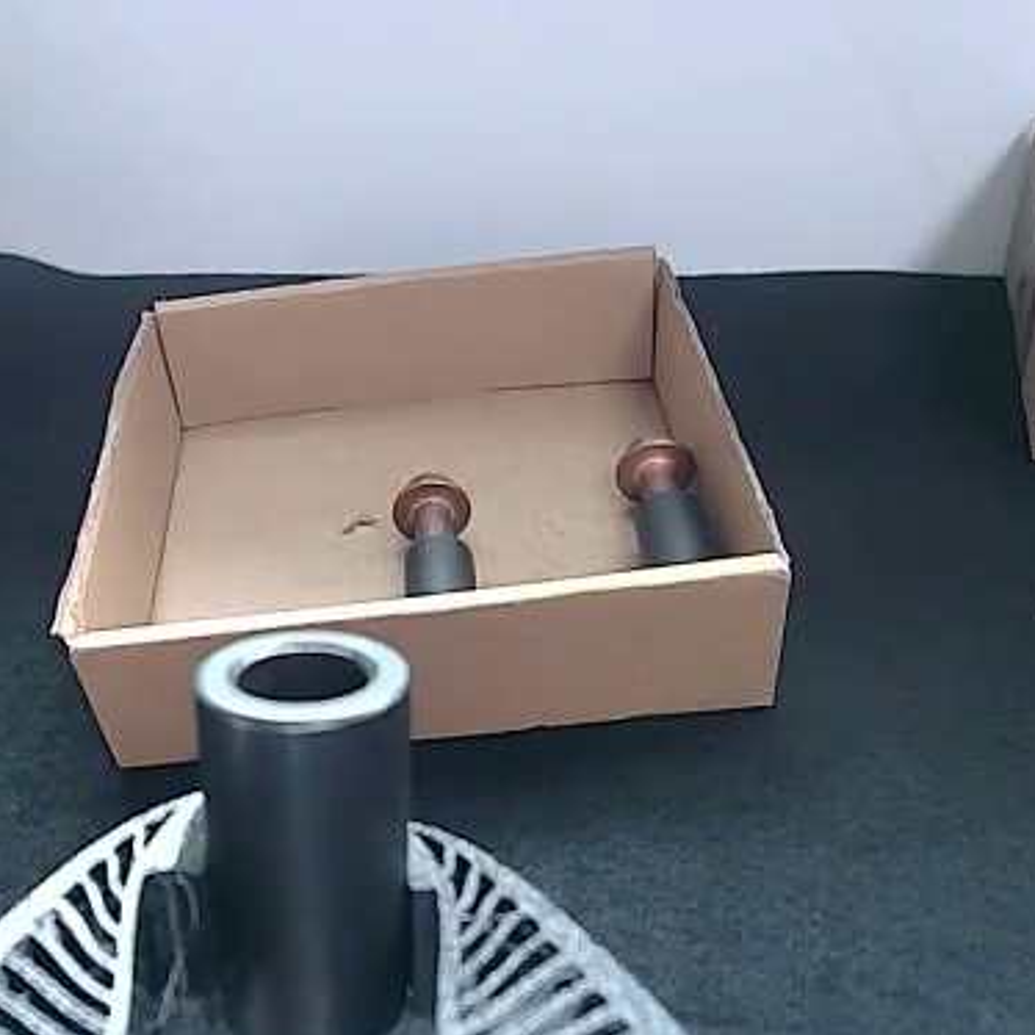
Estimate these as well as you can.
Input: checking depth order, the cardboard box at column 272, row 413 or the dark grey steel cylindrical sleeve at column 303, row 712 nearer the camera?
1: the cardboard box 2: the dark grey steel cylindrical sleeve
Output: 2
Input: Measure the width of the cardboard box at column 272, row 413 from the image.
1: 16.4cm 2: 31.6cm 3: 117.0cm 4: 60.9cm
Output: 1
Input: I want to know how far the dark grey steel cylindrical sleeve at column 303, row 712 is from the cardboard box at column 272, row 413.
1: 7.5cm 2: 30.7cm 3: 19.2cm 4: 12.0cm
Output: 2
